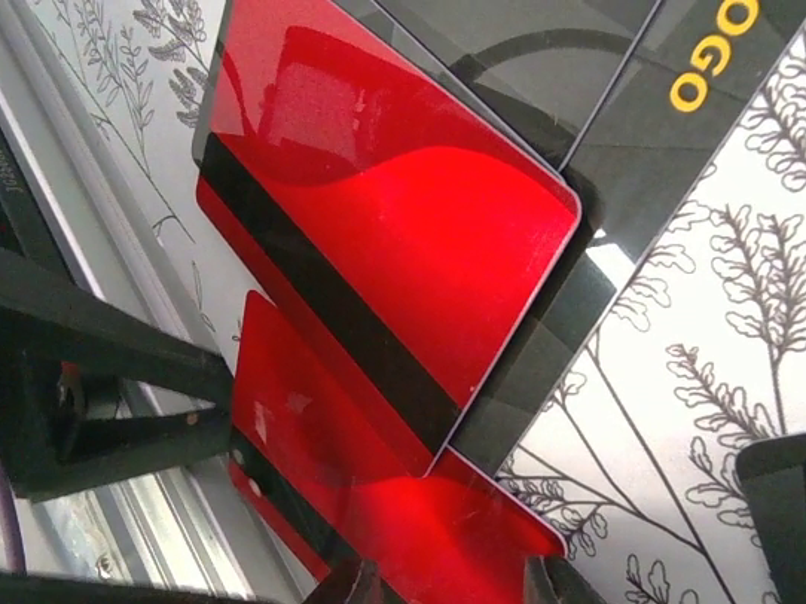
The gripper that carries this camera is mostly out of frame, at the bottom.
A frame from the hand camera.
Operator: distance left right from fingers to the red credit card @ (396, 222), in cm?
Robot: Measured sideways from the fingers, the position of the red credit card @ (396, 222) is 1.1 centimeters to the left.
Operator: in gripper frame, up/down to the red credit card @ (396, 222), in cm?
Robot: The TCP, moving up or down in the tool frame to center on the red credit card @ (396, 222), needs to go 4.8 centimeters up.
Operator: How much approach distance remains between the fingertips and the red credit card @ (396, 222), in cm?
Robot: Along where the gripper points, the separation between its tips and the red credit card @ (396, 222) is 2.9 centimeters.
